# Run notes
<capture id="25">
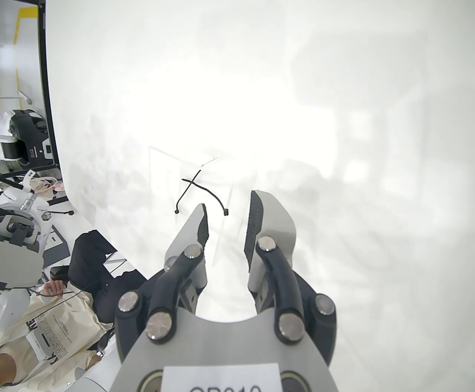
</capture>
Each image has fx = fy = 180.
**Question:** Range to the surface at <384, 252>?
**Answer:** Looks like 13.0 centimetres.

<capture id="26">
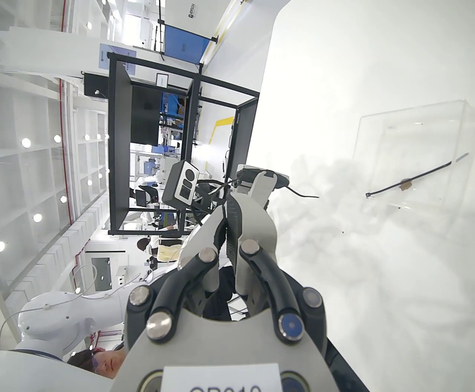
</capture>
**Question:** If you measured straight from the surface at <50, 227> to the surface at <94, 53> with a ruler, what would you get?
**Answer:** Roughly 306.4 centimetres in a straight line.

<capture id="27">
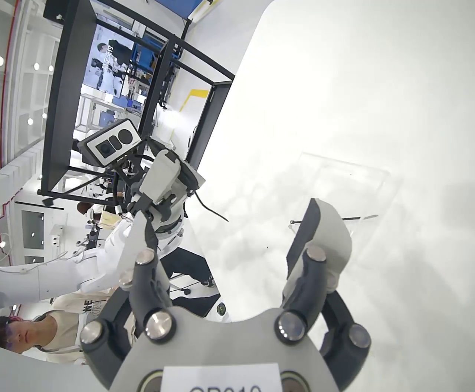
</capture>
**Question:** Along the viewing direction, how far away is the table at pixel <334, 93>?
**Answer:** It's roughly 23.5 centimetres from the lens.

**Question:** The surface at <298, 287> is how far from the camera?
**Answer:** The camera is 6.8 centimetres from the surface at <298, 287>.

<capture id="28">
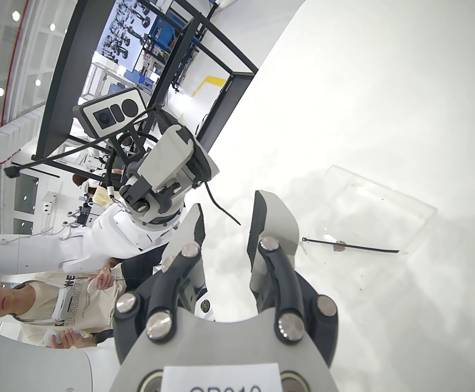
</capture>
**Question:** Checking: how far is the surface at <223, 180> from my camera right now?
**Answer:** I'd estimate 41.3 centimetres.

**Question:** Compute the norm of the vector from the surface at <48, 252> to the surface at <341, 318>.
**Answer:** About 55.6 centimetres apart.

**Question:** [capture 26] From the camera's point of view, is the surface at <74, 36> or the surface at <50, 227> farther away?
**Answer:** The surface at <50, 227> is further.

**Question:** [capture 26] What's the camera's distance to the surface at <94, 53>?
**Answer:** Around 266.6 centimetres.

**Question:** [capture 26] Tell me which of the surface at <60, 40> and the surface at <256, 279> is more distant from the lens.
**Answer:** The surface at <60, 40> is further.

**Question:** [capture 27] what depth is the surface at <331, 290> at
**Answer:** That's 7.4 centimetres.

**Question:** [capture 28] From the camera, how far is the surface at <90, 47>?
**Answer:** Its depth is about 68.8 centimetres.

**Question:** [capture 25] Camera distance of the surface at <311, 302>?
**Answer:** Roughly 6.5 centimetres from the viewpoint.

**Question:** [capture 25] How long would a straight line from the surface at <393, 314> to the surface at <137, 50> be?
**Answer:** About 36.3 centimetres.

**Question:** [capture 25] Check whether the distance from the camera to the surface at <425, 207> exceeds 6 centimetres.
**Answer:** yes

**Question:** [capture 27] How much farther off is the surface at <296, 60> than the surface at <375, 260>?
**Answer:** About 13.7 centimetres.

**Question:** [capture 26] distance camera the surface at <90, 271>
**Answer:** Depth: 402.6 centimetres.

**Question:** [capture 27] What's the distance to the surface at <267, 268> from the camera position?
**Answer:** Roughly 27.3 centimetres.

